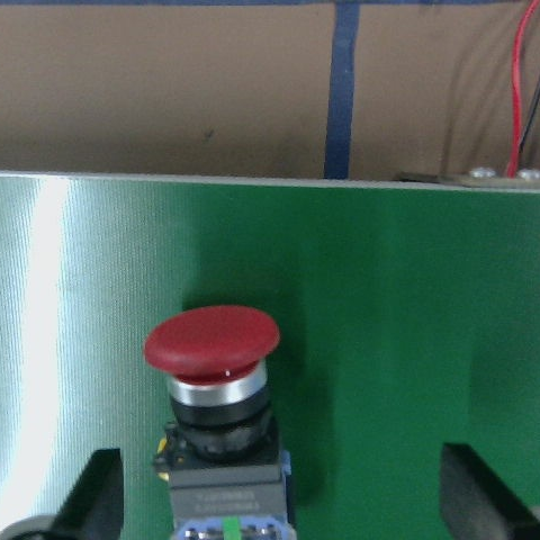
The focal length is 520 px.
How far must the end effector travel sideways and vertically to aim directly at the red button?
A: 0.018 m left; 0.039 m down
B: 0.018 m left; 0.039 m up
Answer: B
